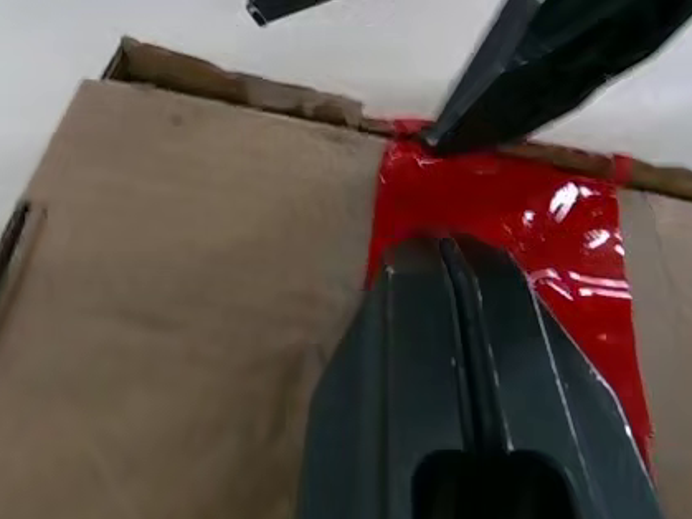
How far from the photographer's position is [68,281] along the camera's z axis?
0.094 metres

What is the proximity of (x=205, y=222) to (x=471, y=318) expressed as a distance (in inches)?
1.96

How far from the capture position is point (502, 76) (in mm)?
96

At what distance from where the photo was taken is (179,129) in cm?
10.9

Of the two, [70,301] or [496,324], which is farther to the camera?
[70,301]

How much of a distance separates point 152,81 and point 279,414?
0.208 ft

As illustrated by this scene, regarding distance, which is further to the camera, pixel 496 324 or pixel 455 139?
pixel 455 139

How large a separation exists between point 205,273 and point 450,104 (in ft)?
0.154

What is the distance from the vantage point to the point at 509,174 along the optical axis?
113 millimetres

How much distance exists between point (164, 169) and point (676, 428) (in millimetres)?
90

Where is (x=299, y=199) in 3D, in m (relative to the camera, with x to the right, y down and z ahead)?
(-0.007, -0.010, 0.107)

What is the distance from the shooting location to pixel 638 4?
92 mm

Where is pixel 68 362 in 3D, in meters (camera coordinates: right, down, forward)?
(-0.036, 0.013, 0.088)

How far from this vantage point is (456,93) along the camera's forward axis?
10.4 centimetres

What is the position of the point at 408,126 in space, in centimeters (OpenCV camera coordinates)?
(1.2, -2.5, 12.1)

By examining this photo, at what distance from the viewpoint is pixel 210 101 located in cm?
11.3

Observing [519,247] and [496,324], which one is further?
[519,247]

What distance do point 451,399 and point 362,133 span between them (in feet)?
0.219

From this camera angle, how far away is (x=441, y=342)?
0.065 meters

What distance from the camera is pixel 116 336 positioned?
0.299 feet
